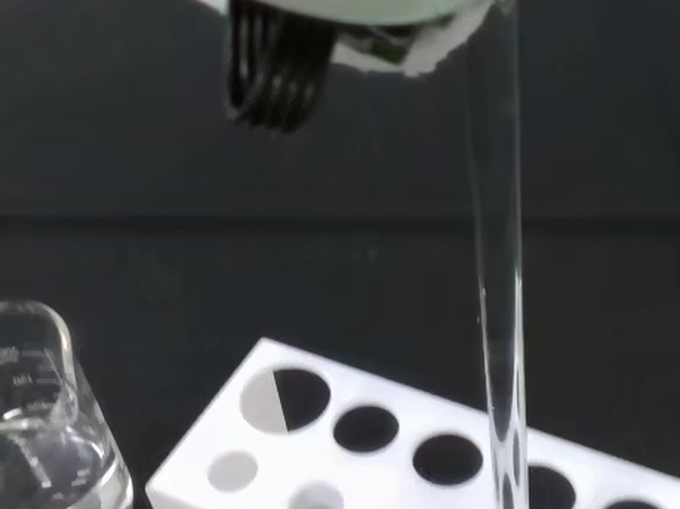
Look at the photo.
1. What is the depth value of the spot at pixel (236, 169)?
That's 56.4 centimetres.
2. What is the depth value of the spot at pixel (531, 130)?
That's 56.3 centimetres.
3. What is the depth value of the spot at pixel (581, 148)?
That's 54.3 centimetres.
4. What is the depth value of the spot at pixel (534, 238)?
That's 48.8 centimetres.
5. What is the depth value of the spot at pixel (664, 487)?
That's 26.9 centimetres.
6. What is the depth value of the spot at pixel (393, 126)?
That's 58.3 centimetres.
